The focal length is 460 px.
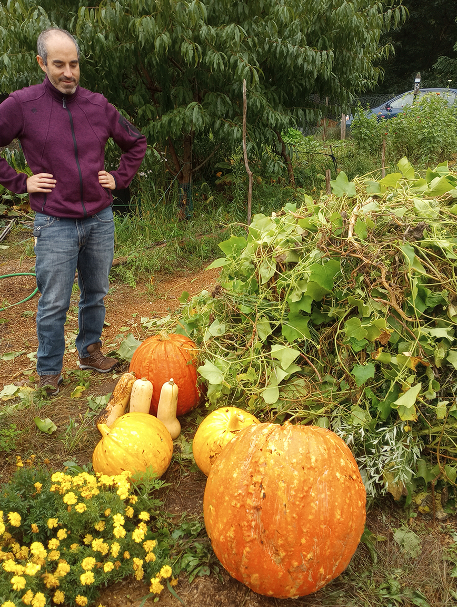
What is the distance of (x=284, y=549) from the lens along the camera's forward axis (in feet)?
5.17

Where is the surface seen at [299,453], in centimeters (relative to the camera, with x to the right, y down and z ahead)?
(26, 55, 168)

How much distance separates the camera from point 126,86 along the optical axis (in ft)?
20.0

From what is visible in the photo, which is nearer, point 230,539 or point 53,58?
point 230,539

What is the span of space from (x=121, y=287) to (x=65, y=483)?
11.4 feet

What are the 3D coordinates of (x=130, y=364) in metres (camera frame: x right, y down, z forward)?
(-0.60, 0.38, 2.82)

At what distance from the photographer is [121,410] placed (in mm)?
2452

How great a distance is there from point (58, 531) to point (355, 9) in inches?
267

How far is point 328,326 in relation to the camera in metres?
2.32

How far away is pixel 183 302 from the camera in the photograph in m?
3.34

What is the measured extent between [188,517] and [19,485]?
73 centimetres

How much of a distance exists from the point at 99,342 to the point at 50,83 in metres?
1.73

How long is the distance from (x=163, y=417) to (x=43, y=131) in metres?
1.75

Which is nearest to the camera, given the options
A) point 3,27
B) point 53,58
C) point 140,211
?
point 53,58

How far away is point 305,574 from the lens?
157 centimetres

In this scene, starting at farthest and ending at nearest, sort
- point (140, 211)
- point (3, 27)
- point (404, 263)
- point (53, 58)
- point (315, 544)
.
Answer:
1. point (140, 211)
2. point (3, 27)
3. point (53, 58)
4. point (404, 263)
5. point (315, 544)

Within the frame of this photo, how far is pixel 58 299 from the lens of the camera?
9.33ft

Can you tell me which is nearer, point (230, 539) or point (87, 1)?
point (230, 539)

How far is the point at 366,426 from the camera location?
2.03 meters

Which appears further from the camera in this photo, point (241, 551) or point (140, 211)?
point (140, 211)

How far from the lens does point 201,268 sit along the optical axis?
5.65m

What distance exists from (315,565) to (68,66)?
271 cm

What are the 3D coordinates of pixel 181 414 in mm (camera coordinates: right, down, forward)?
(-286, 676, 2771)
